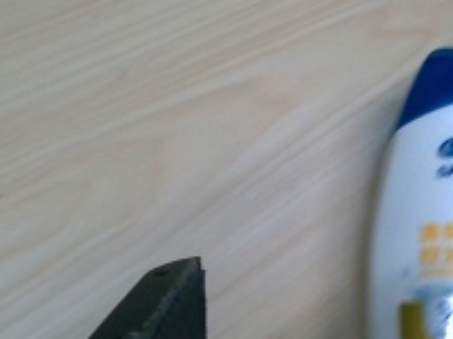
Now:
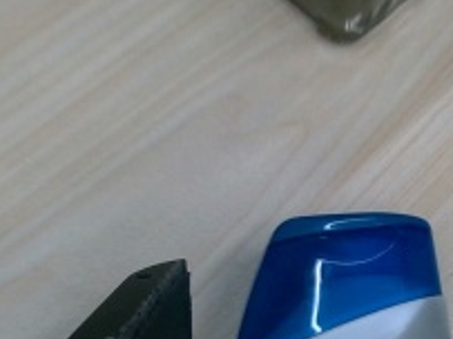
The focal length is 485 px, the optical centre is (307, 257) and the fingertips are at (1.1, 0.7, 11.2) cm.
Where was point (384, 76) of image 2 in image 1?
out of view
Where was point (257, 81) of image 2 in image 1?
[394, 4]
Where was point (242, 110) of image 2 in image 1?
[385, 18]
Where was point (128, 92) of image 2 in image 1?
out of view
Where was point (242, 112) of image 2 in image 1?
[385, 20]
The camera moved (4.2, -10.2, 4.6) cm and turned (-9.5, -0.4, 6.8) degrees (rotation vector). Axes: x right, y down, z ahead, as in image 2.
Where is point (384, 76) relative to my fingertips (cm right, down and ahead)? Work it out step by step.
In image 1: out of view, so can't triangulate
Depth by eye ≈ 16.2 cm
Right of the camera = (x - centre x) · depth / focal length = (384 - 307) · 16.2 / 485 = 2.6 cm
Down from the camera = (y - centre y) · depth / focal length = (76 - 257) · 16.2 / 485 = -6.0 cm
From the fingertips = (right, down, depth) - fingertips = (2.6, -6.0, 16.2) - (1.1, 0.7, 11.2) = (1.5, -6.7, 5.0) cm
Between the fingers? no
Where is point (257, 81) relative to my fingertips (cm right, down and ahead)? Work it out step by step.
In image 1: (394, 4)
Lens distortion: small
Without the rotation = (394, 4) rotated by (9.5, 0.4, -6.8) degrees = (368, -120)
Disparity in y = -120 - 81 = -201 px
Pixels from centre = -120 - 257 = -377 px
Depth = (focal length · move down - pixels from centre · move ahead) / disparity = (485 · (-10.2) - (-377) · 4.6) / (-201) = (-4947 - (-1734.2)) / (-201) = -3212.8 / (-201) = 16.0 cm
Right of the camera = (x - centre x) · depth / focal length = (257 - 307) · 16.0 / 485 = -1.6 cm
Down from the camera = (y - centre y) · depth / focal length = (81 - 257) · 16.0 / 485 = -5.8 cm
From the fingertips = (right, down, depth) - fingertips = (-1.6, -5.8, 16.0) - (1.1, 0.7, 11.2) = (-2.7, -6.5, 4.8) cm
Between the fingers? no
